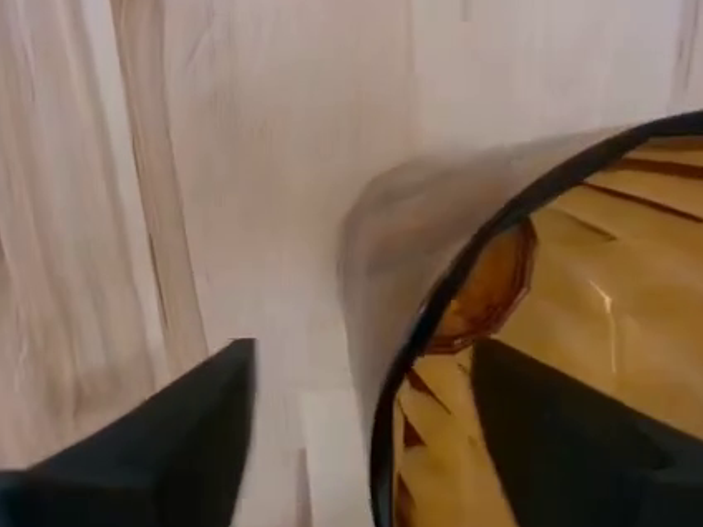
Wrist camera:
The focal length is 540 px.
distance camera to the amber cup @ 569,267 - 5.3 inches
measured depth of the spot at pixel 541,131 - 7.5 inches
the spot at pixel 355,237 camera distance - 7.4 inches
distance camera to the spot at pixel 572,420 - 2.9 inches
